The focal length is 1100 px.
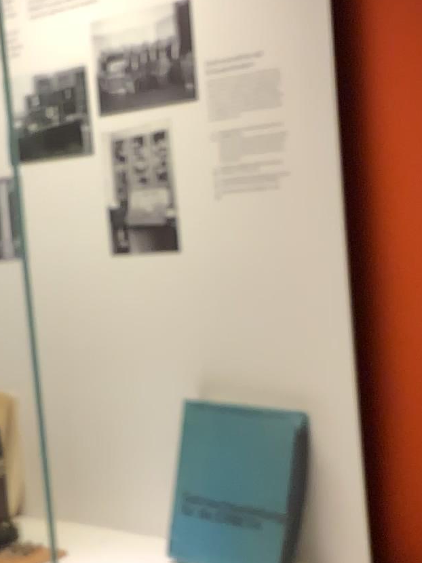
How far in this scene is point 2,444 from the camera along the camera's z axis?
1.91 meters

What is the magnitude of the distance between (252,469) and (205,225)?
0.36 metres

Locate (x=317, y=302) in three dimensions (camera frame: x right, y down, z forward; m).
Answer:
(0.14, 0.03, 1.50)

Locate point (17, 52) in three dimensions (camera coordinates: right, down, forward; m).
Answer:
(-0.32, -0.38, 1.81)

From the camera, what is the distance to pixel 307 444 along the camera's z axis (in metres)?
1.53

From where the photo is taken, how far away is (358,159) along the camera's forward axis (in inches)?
57.6

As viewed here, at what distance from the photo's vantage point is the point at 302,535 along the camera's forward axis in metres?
1.55

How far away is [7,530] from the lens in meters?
1.75

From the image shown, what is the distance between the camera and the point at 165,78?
1.63 metres

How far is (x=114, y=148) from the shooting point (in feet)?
5.63

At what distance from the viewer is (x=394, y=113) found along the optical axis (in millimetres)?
1427

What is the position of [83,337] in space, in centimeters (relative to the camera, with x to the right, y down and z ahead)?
(-21, 9, 180)

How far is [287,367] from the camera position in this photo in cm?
155
